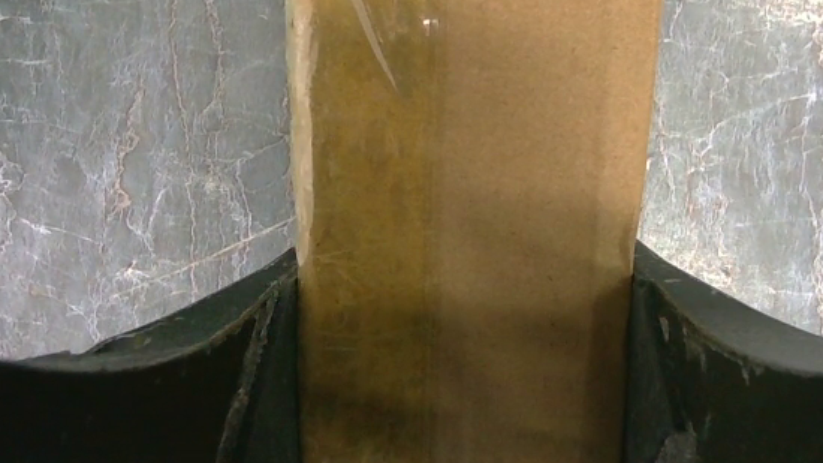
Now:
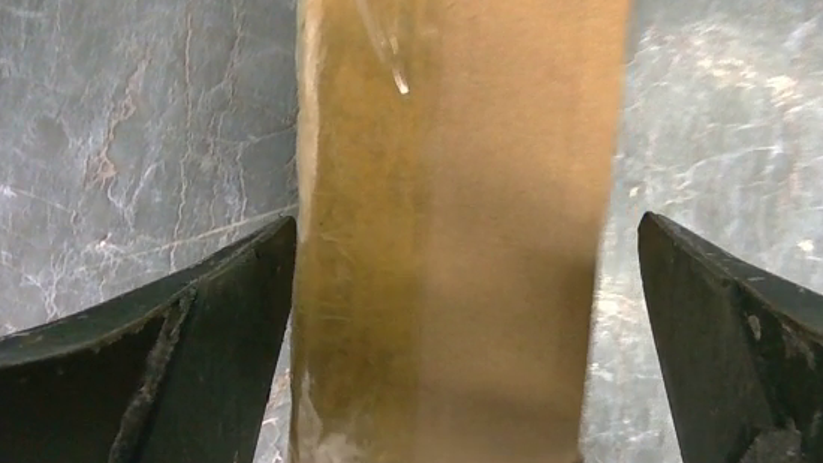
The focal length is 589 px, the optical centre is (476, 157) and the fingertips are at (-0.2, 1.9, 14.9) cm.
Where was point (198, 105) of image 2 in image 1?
[193, 128]
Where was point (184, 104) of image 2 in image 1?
[181, 128]
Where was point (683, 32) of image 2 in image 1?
out of view
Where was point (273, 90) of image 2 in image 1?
[260, 104]
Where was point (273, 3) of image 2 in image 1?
[247, 17]
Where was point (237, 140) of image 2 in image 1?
[234, 157]
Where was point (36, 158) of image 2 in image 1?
[61, 195]
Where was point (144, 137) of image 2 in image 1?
[150, 165]
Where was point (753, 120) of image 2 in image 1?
[779, 67]
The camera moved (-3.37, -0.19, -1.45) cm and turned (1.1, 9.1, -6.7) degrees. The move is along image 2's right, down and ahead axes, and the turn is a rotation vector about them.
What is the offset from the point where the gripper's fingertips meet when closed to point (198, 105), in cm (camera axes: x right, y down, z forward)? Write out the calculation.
Match in image 1: (193, 128)
Lens distortion: small
Without the rotation = (193, 128) rotated by (-1.1, -9.1, 6.7) degrees = (73, 95)
Parallax in x = 73 - 198 = -125 px
Pixels from centre = 73 - 476 = -403 px
Depth = (focal length · move right - pixels from centre · move ahead) / parallax = (589 · (-3.37) - (-403) · (-1.45)) / (-125) = (-1984.93 - 584.35) / (-125) = -2569.28 / (-125) = 20.6 cm
Right of the camera = (x - centre x) · depth / focal length = (198 - 476) · 20.6 / 589 = -9.7 cm
Down from the camera = (y - centre y) · depth / focal length = (105 - 157) · 20.6 / 589 = -1.8 cm
From the fingertips = (right, down, depth) - fingertips = (-9.7, -1.8, 20.6) - (-0.2, 1.9, 14.9) = (-9.5, -3.7, 5.7) cm
Between the fingers? no
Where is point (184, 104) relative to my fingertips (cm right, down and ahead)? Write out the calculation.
Match in image 1: (181, 128)
Lens distortion: small
Without the rotation = (181, 128) rotated by (-1.1, -9.1, 6.7) degrees = (59, 94)
Parallax in x = 59 - 184 = -125 px
Pixels from centre = 59 - 476 = -417 px
Depth = (focal length · move right - pixels from centre · move ahead) / parallax = (589 · (-3.37) - (-417) · (-1.45)) / (-125) = (-1984.93 - 604.65) / (-125) = -2589.58 / (-125) = 20.7 cm
Right of the camera = (x - centre x) · depth / focal length = (184 - 476) · 20.7 / 589 = -10.3 cm
Down from the camera = (y - centre y) · depth / focal length = (104 - 157) · 20.7 / 589 = -1.9 cm
From the fingertips = (right, down, depth) - fingertips = (-10.3, -1.9, 20.7) - (-0.2, 1.9, 14.9) = (-10.1, -3.8, 5.8) cm
Between the fingers? no
